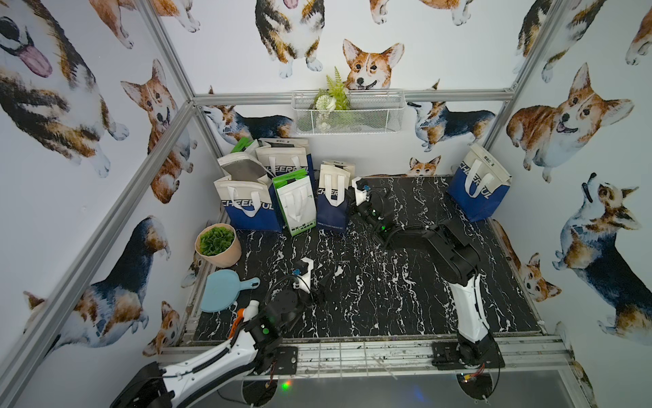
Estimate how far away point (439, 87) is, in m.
0.940
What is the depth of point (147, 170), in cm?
68.8
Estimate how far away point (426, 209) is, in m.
1.121
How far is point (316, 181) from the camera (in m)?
0.908
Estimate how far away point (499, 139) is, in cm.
107.1
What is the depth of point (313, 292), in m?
0.700
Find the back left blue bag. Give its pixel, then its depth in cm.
(249, 197), 88.2 cm
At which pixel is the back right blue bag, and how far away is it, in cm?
(481, 184), 97.6 cm
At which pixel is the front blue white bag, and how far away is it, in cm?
(279, 157), 99.1 cm
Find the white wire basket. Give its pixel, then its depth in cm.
(370, 112), 86.0 cm
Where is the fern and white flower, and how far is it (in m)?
(335, 98), 0.835 m
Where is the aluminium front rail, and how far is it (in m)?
(318, 357), 0.762 m
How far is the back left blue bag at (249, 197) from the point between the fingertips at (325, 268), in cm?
36.1
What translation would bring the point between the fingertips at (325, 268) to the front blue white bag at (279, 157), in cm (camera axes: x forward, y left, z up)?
19.5, 19.1, 38.2
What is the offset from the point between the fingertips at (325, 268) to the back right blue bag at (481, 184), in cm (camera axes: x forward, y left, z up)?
18.0, -58.7, 27.6
